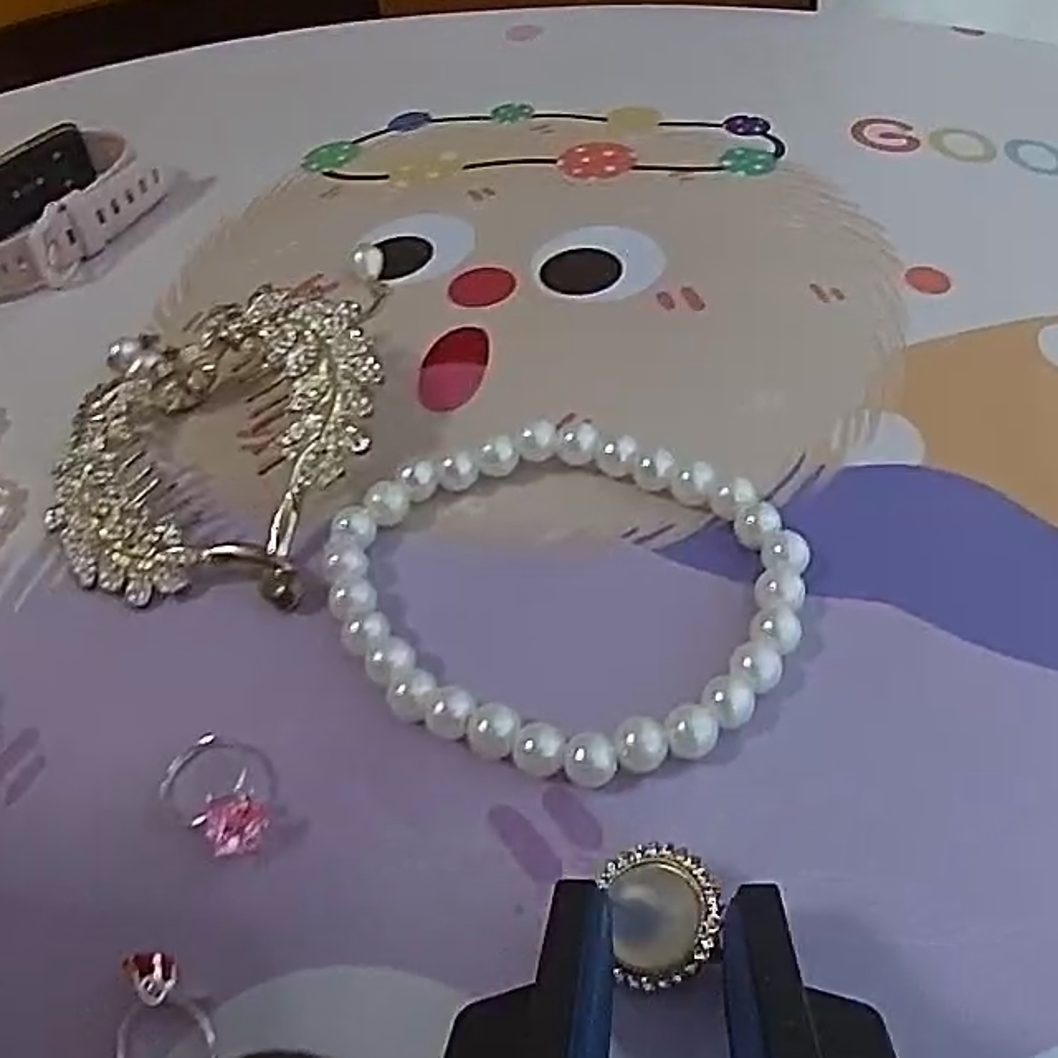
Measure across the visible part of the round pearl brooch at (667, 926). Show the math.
Physical size ≈ 1.9 cm
Edges: (653, 847), (677, 983)
Size in the image = sqrt((677 - 653)^2 + (983 - 847)^2) = 138 px
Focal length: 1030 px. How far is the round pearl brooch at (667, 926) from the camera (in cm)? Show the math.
Distance from the camera = focal length * physical size / size in the image = 1030 * 1.9 / 138 = 14.2 cm
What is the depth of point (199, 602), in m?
0.17
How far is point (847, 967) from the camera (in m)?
0.13
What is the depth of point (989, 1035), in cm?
12.8
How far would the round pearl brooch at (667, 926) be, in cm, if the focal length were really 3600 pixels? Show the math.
Distance from the camera = focal length * physical size / size in the image = 3600 * 1.9 / 138 = 49.6 cm
